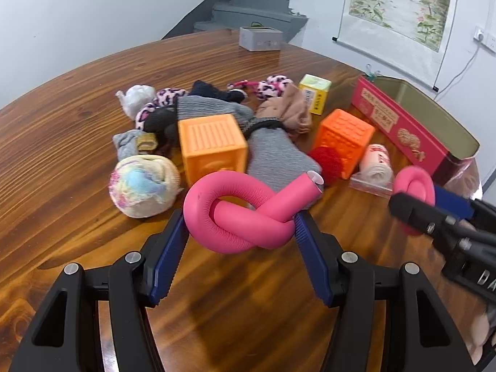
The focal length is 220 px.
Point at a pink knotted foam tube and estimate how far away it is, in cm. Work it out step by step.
Pixel: (234, 224)
Opposite edges: (182, 211), (295, 214)
Size in pixels = √((295 − 182)² + (214 − 211)²) = 113 px
Physical size ≈ 5.7 cm
Distance from the camera = focal length × physical size ÷ size in pixels = 220 × 5.7 ÷ 113 = 11.1 cm
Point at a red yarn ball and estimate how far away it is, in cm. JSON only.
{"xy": [327, 164], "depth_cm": 20.3}
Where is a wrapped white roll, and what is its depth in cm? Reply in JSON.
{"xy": [377, 167], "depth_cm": 20.3}
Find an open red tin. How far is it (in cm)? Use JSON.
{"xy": [415, 133], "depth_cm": 24.9}
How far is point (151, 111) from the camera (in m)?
0.253
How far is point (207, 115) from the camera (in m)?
0.227
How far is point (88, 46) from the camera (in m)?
1.270
